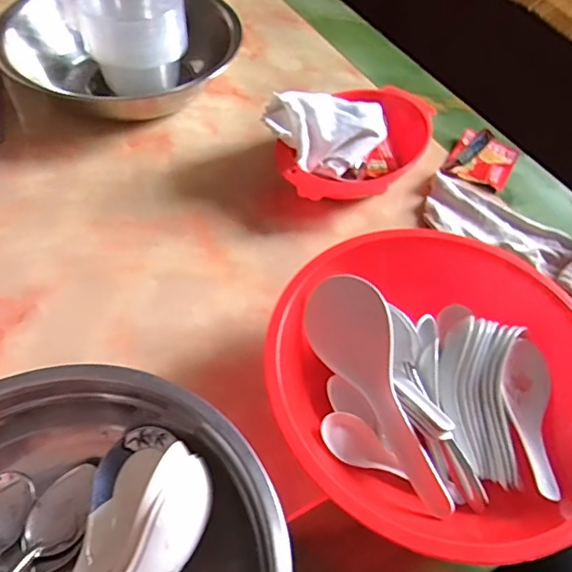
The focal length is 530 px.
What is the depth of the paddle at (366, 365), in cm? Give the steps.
Edge pixels: (351, 275), (430, 515)
Physical size ≈ 18.5 cm
Size in the image = √((430 − 351)² + (515 − 275)²) = 253 px
Distance from the camera = focal length × physical size / size in the image = 530 × 18.5 / 253 = 38.8 cm
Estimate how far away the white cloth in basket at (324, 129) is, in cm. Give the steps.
Edge pixels: (262, 118), (385, 141)
Physical size ≈ 13.6 cm
Size in the image = √((385 − 262)² + (141 − 118)²) = 125 px
Distance from the camera = focal length × physical size / size in the image = 530 × 13.6 / 125 = 57.7 cm
